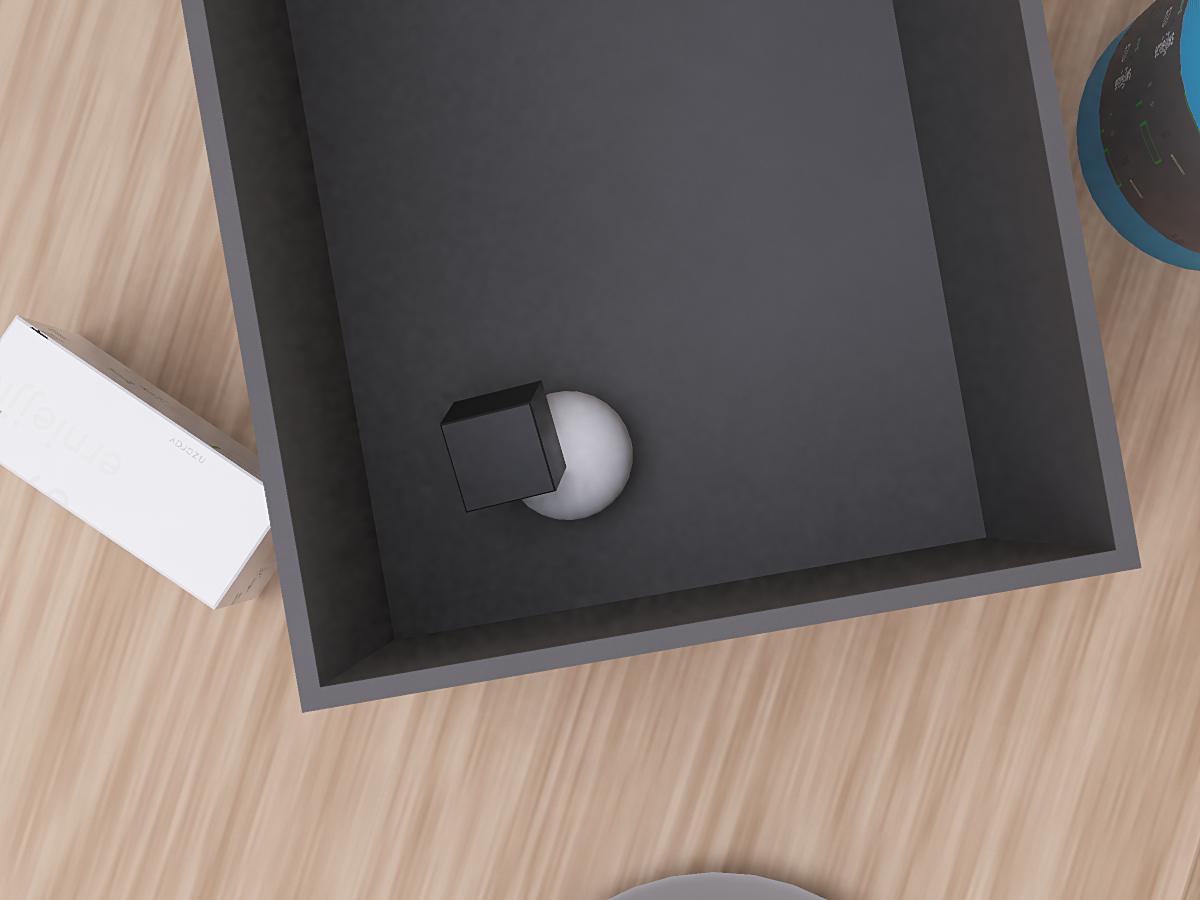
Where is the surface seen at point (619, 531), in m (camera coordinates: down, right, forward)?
(0.026, 0.006, 0.846)

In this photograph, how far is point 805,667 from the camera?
84.8 centimetres

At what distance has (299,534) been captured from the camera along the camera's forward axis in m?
0.640

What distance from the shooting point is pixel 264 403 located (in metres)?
0.630

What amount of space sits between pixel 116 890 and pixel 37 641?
3.26 inches

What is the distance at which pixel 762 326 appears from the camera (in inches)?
33.34

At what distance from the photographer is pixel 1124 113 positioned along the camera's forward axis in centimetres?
77.2

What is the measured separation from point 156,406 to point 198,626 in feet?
0.338

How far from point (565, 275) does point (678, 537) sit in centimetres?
9.0

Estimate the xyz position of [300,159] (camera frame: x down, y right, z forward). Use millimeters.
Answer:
(-88, -90, 808)

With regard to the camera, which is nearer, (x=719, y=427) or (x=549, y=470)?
(x=549, y=470)

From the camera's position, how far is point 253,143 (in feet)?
2.253

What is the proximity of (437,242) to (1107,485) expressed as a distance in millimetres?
287

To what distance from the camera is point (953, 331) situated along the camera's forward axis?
0.839 metres

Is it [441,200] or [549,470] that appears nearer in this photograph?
[549,470]

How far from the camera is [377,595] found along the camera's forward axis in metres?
0.813

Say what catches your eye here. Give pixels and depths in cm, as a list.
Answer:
- ball (586, 457): 80.8 cm
- cube (503, 446): 77.8 cm
